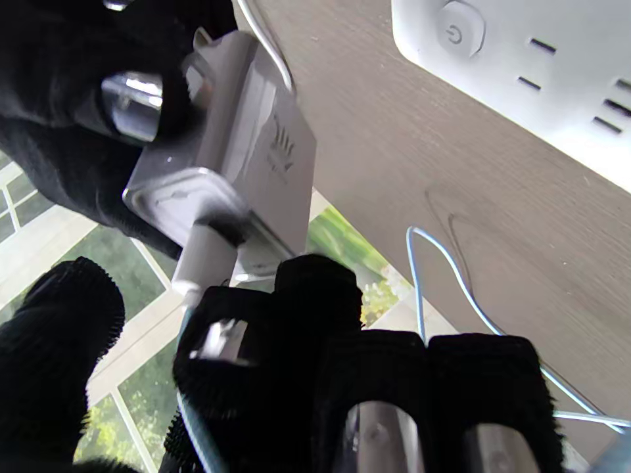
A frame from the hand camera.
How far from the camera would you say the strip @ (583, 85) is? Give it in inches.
3.5 in from the camera.
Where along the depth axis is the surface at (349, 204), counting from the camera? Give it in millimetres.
Estimated at 464 mm.
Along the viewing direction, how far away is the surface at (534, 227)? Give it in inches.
It's about 7.6 in away.
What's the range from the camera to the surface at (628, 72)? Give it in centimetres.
It's about 8.0 cm away.
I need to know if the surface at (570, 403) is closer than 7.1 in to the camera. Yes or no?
no
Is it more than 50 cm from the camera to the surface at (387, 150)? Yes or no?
no
